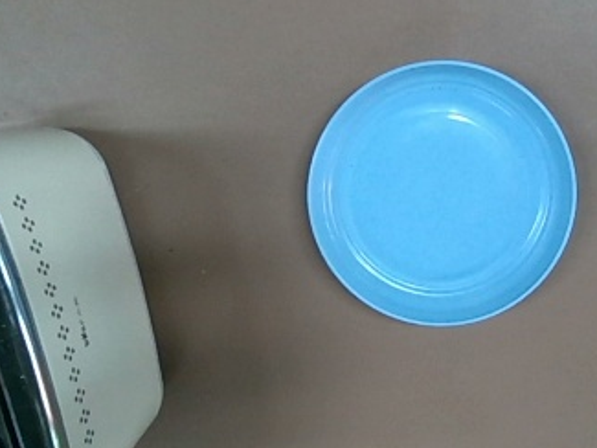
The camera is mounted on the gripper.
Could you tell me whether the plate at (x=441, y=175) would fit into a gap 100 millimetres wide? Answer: No.
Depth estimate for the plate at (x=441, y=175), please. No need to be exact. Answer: 21 inches.
